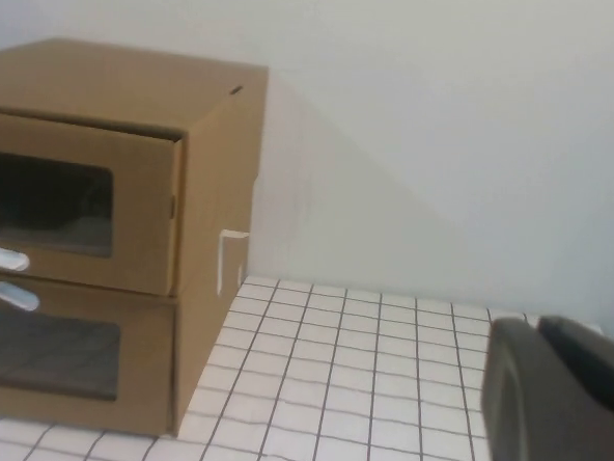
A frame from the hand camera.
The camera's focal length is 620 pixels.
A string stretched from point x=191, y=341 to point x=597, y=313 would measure 22 in.
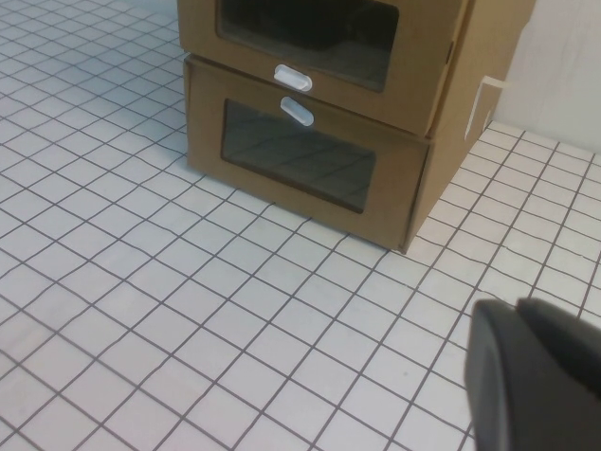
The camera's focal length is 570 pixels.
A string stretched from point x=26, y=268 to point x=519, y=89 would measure 27 in.
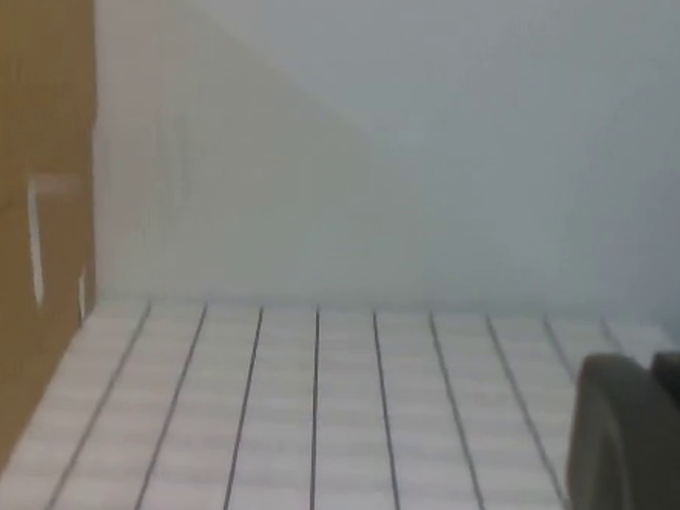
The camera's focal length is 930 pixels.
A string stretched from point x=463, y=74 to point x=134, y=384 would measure 14 in.
